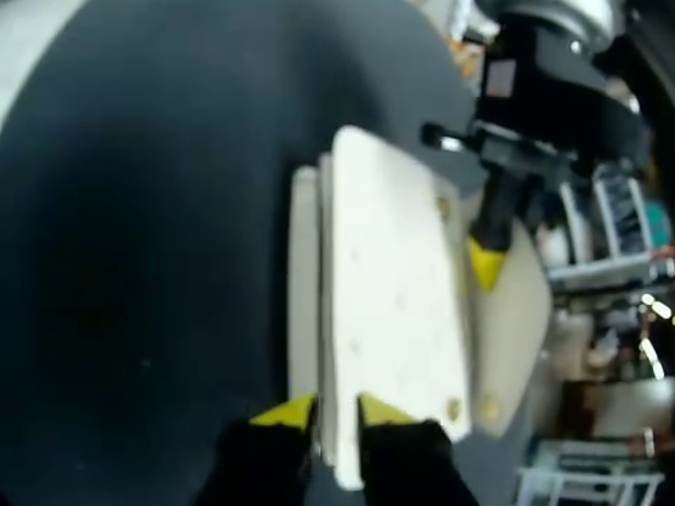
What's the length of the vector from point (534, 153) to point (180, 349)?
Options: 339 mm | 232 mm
232 mm
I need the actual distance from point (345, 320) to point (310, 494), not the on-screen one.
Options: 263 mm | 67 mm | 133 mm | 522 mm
133 mm
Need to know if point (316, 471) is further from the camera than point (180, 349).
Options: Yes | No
Yes
